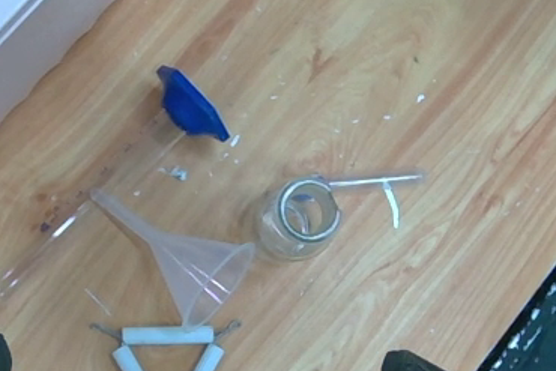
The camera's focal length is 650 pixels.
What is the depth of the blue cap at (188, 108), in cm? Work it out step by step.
Actual size ≈ 4.6 cm
Endpoints: (162, 83), (220, 140)
Size in pixels = √((220 − 162)² + (140 − 83)²) = 81 px
Distance from the camera = focal length × actual size / size in pixels = 650 × 4.6 / 81 = 36.9 cm
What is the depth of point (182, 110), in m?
0.370
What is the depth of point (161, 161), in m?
0.405
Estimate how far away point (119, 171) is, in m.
0.403
